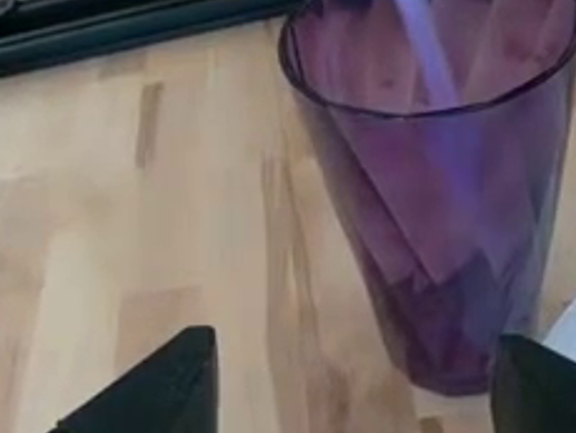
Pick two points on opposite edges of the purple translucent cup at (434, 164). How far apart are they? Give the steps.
Physical size ~ 7.7 cm
Edges: (317, 145), (559, 185)
Size in pixels = sqrt((559 - 317)**2 + (185 - 145)**2) = 245 px
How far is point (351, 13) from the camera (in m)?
0.27
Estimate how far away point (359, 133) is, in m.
0.22
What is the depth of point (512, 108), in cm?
21.0
